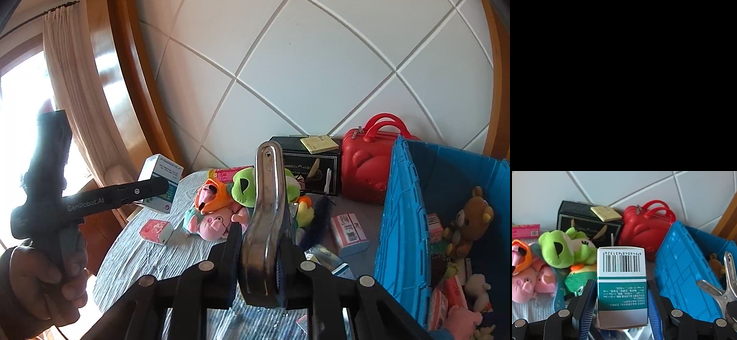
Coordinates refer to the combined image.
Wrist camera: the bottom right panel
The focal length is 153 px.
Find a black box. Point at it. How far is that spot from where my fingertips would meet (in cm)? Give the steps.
Where the fingertips would meet: at (620, 284), depth ≈ 13.1 cm
Black box: at (584, 221), depth ≈ 60.4 cm
Forward = object depth - fingertip depth = 60.4 - 13.1 = 47.3 cm
Right of the fingertips ≈ -15.0 cm
Down from the fingertips ≈ -12.8 cm
Total distance = √(forward² + right² + down²) = √(47.3² + (-15.0)² + (-12.8)²) = 51.2 cm
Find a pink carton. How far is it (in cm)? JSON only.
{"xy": [519, 231], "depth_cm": 57.5}
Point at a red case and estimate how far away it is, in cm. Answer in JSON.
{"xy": [646, 231], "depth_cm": 64.8}
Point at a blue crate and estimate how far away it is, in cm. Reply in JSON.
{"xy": [688, 273], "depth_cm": 42.5}
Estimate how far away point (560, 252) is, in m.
0.411
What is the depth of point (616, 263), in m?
0.107
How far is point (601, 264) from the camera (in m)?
0.105
